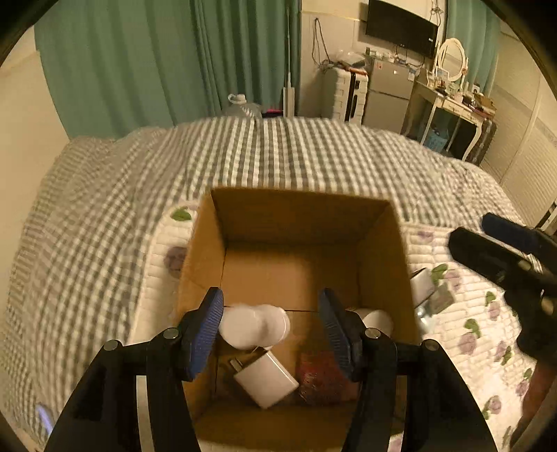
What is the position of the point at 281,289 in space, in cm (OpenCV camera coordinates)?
(1.4, 6.1, 25.1)

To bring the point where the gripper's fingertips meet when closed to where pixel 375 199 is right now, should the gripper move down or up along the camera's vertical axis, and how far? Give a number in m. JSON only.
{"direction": "up", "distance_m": 0.071}

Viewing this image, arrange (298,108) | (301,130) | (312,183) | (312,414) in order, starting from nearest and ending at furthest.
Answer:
1. (312,414)
2. (312,183)
3. (301,130)
4. (298,108)

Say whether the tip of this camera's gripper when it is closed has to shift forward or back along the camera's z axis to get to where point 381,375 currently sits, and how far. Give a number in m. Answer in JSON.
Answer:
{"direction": "back", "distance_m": 0.079}

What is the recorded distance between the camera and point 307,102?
176.9 centimetres

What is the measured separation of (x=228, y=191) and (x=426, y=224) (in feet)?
1.04

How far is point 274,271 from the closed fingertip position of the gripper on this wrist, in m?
0.13

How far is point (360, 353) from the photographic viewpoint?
6.5 centimetres

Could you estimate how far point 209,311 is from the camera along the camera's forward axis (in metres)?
0.09

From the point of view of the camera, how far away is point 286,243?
270mm

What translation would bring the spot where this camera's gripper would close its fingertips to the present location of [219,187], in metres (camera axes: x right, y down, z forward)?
(-0.046, -0.082, 0.060)

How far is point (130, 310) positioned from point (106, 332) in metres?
0.05

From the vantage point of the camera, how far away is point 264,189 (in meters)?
0.19

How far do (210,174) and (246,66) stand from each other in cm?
189.0

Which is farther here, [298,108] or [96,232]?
[298,108]

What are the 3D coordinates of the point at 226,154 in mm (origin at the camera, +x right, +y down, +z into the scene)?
(-78, -152, 363)

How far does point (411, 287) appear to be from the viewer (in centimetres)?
14.7

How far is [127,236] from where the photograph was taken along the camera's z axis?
274 mm

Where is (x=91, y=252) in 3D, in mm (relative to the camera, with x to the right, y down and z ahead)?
(-260, 22, 232)

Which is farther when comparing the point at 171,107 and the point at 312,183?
the point at 171,107

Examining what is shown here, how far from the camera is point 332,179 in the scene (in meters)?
0.33

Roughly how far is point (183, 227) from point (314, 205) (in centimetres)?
17.6

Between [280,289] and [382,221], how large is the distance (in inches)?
5.52

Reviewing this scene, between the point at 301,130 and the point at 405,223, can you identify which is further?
the point at 301,130

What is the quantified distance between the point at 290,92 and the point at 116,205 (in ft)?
6.55

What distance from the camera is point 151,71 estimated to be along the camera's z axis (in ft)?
2.75

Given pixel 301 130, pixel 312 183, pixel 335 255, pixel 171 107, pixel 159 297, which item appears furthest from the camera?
pixel 171 107
